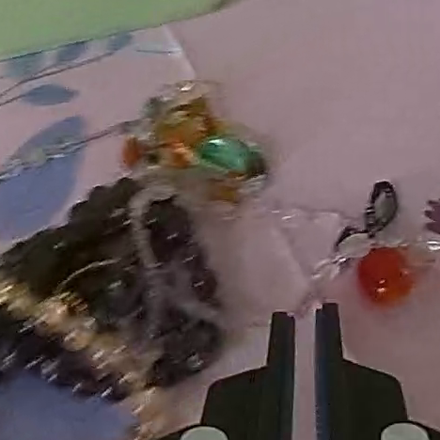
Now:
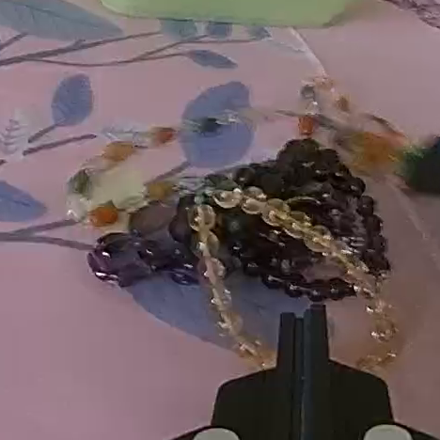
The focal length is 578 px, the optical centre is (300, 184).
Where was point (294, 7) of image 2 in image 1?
[153, 1]
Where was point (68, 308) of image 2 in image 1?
out of view
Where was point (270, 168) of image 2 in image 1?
[54, 234]
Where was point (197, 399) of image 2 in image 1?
out of view
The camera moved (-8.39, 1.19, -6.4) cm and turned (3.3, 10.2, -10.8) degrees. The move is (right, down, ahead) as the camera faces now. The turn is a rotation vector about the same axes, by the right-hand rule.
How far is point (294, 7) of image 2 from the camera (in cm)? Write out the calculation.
In image 1: (153, 1)
Lens distortion: too large to triangulate
Depth ≈ 28.3 cm
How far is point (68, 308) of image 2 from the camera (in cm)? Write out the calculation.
In image 1: out of view, so can't triangulate
Depth ≈ 14.9 cm
